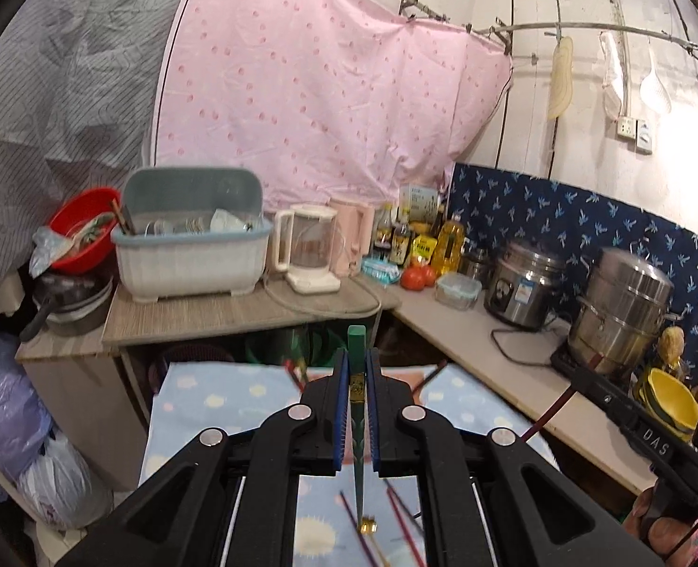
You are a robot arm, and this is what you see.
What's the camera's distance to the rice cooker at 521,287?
79.3 centimetres or so.

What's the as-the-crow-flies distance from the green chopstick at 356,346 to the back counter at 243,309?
About 60.7 centimetres.

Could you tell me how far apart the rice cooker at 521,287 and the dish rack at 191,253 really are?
Approximately 91.6 centimetres.

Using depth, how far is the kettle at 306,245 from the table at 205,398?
Roughly 50.1 centimetres in a straight line.

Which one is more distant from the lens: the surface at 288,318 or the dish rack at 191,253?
It's the surface at 288,318.

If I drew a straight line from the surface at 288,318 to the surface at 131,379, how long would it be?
roughly 44.5 centimetres

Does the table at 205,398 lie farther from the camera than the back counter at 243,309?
no

